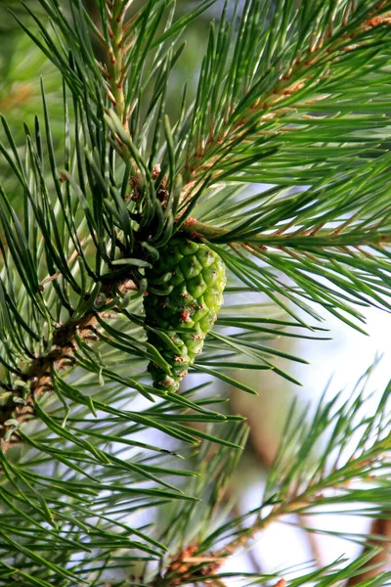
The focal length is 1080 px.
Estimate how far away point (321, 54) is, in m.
0.29
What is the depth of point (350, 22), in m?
0.28
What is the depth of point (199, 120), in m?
0.31
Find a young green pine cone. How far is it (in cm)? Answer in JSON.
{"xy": [183, 306], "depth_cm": 31.0}
